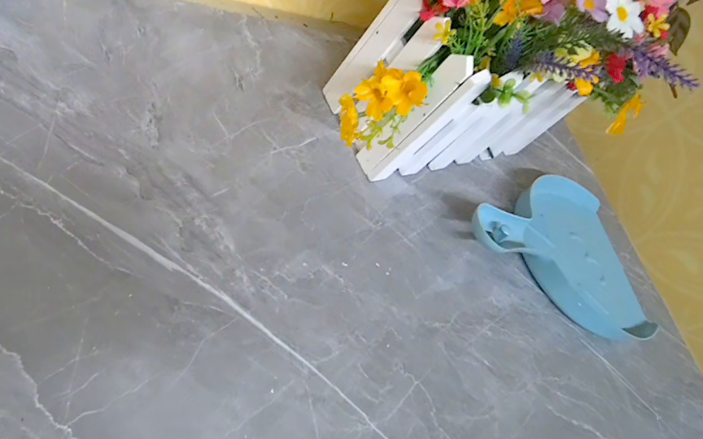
Can you measure the spot at pixel (305, 345) to the spot at pixel (157, 169)? Measure in inches. A rough figure will do.
=> Best guess: 6 inches.
Can you measure the spot at pixel (203, 2) to the spot at pixel (553, 10)? Measure in inches. A rough figure will do.
=> Best guess: 10 inches.
Can you measure the spot at pixel (159, 169) to the spot at pixel (219, 231)? Measure in inches. A rough figure will do.
=> Best guess: 2 inches.
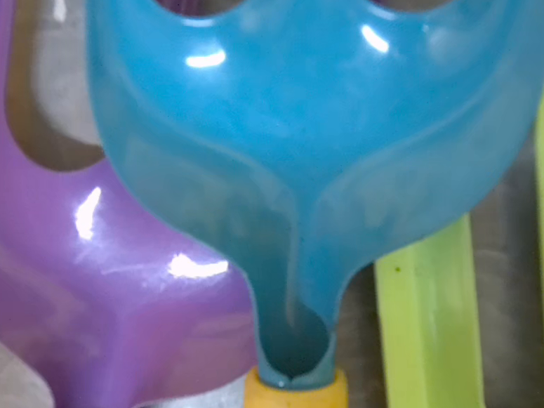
Can you measure the spot at pixel (234, 76) to the spot at pixel (41, 156)? Measure in inches. A rough figure will do.
=> Best guess: 2 inches.
Can you measure the spot at pixel (535, 401) to the spot at pixel (181, 24)? Measure in inches. A rough figure will do.
=> Best guess: 3 inches.
Can you measure the spot at pixel (418, 352) to the spot at pixel (103, 239)? Measure in inches. A rough figure will do.
=> Best guess: 2 inches.
